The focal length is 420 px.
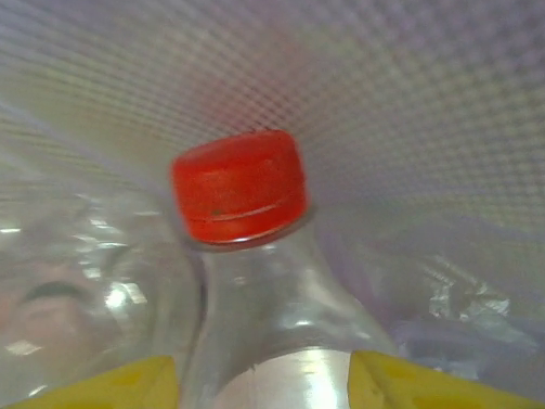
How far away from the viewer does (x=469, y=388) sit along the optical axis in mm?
73

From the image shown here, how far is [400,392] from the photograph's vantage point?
7.2cm

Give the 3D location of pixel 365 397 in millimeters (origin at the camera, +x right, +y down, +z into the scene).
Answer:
(18, 37, 81)

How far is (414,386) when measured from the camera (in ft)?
0.243

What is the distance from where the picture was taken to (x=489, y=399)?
0.069 metres

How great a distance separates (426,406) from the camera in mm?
72

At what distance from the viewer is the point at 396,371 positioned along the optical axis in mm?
80

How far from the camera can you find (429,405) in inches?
2.86

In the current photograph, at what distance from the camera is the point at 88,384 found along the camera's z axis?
75 mm

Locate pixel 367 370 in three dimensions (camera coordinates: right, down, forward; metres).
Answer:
(0.018, 0.031, 0.080)

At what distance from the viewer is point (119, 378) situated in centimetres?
7.8

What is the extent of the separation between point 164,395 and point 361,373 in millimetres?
39

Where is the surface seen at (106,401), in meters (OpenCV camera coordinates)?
(-0.028, 0.034, 0.070)
